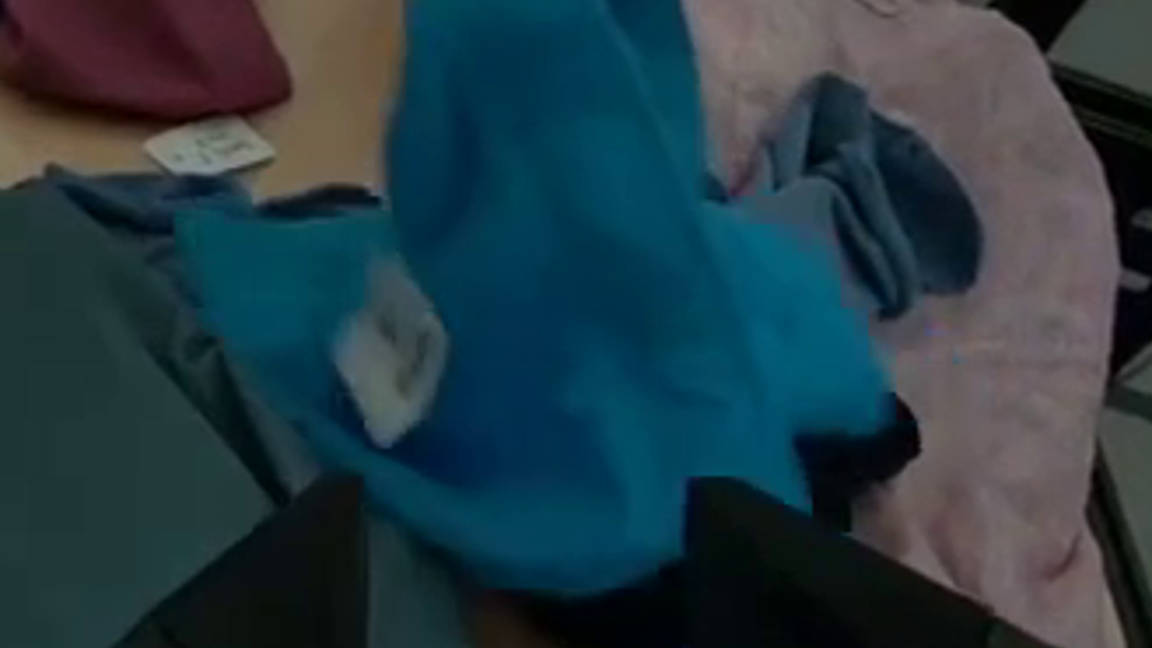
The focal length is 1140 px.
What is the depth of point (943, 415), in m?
0.451
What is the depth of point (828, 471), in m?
0.386
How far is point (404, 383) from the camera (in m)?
0.288
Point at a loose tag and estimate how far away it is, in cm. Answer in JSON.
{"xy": [208, 148], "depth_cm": 47.5}
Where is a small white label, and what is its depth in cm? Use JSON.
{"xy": [390, 352], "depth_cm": 29.0}
